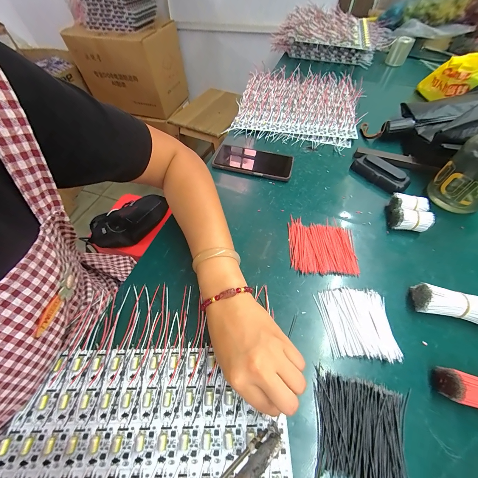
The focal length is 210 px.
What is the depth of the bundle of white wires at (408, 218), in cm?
35.8
